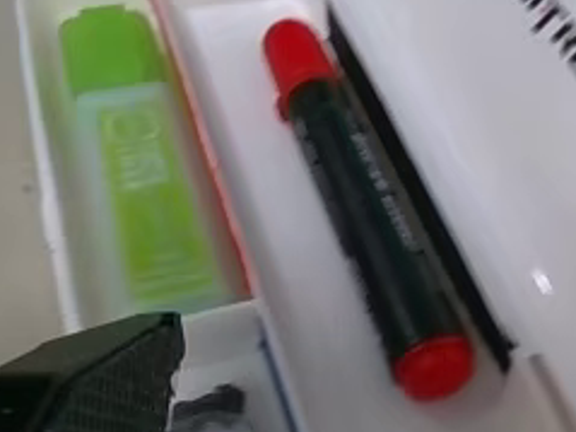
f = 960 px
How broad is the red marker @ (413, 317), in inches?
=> 0.6 inches
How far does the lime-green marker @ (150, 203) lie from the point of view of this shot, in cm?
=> 21.7 centimeters
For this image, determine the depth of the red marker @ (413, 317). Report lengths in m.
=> 0.197 meters
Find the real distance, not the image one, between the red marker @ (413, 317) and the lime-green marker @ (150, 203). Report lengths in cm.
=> 6.8 centimeters
